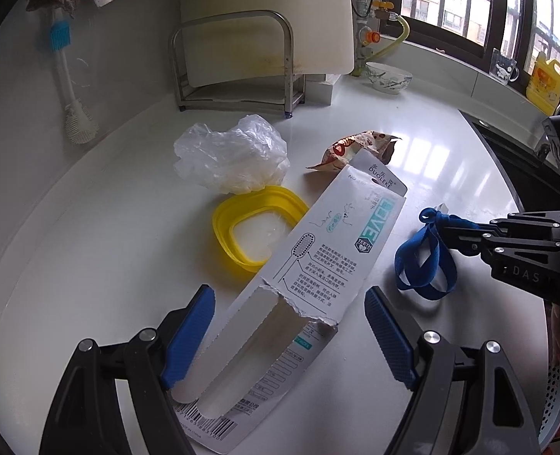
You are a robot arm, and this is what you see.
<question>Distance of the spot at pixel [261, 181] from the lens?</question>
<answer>17.2cm</answer>
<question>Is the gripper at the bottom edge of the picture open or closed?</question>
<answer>Open</answer>
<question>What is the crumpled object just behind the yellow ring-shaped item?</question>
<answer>A clear plastic bag</answer>
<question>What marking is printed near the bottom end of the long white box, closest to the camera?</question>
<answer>There is a black barcode printed near that end.</answer>
